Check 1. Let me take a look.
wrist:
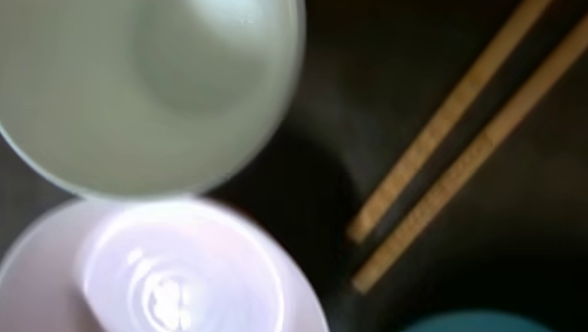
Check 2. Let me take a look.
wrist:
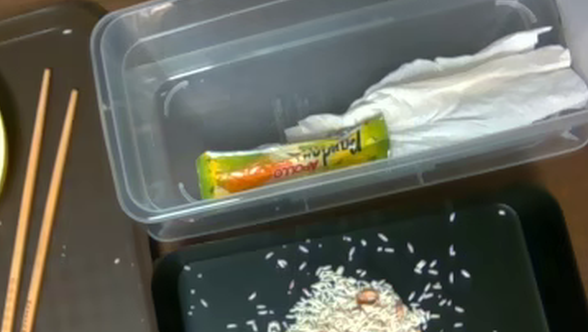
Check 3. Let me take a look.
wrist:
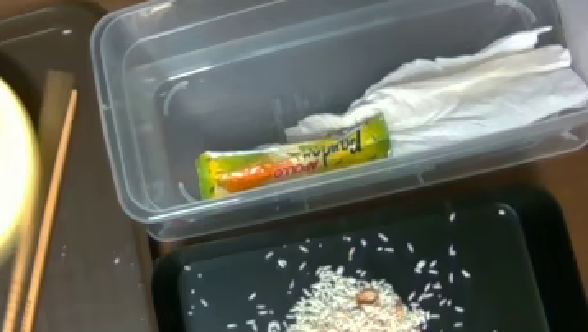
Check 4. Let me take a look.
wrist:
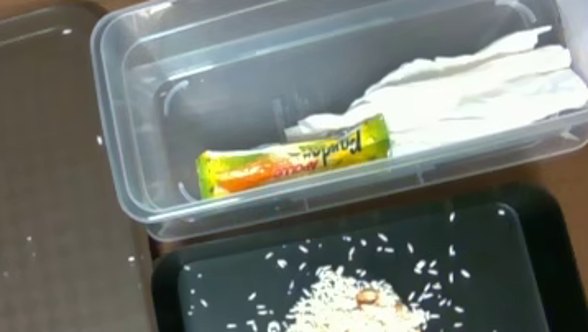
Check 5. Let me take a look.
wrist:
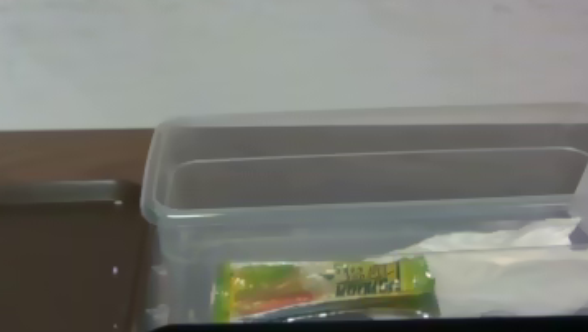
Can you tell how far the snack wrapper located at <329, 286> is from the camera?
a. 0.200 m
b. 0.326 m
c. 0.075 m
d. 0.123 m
b.
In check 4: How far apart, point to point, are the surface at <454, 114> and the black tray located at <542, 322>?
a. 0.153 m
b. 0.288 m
a.
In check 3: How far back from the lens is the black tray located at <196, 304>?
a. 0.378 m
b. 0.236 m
a.
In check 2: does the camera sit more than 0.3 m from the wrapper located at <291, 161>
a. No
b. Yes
b.
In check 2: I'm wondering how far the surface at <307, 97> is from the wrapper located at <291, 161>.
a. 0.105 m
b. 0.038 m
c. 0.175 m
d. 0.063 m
d.
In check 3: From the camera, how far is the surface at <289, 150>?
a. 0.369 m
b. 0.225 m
a.
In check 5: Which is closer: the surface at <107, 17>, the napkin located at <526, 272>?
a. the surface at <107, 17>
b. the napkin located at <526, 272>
b.
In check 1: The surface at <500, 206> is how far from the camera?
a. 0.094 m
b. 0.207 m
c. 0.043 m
b.
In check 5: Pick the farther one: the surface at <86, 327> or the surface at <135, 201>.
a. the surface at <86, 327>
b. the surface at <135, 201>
b.
